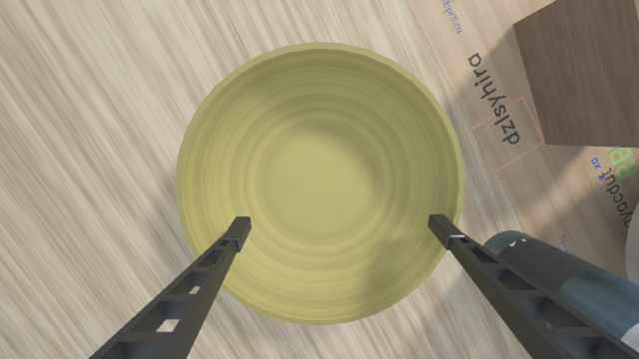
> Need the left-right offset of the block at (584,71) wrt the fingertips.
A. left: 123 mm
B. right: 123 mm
B. right: 123 mm
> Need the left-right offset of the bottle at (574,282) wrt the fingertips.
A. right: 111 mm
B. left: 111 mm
A. right: 111 mm
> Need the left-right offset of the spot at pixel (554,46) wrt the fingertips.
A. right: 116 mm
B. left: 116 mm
A. right: 116 mm
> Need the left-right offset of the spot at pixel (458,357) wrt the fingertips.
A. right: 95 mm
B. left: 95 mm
A. right: 95 mm
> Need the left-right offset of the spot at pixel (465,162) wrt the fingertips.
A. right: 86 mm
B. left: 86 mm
A. right: 86 mm
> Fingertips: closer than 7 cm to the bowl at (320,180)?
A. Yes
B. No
A. Yes
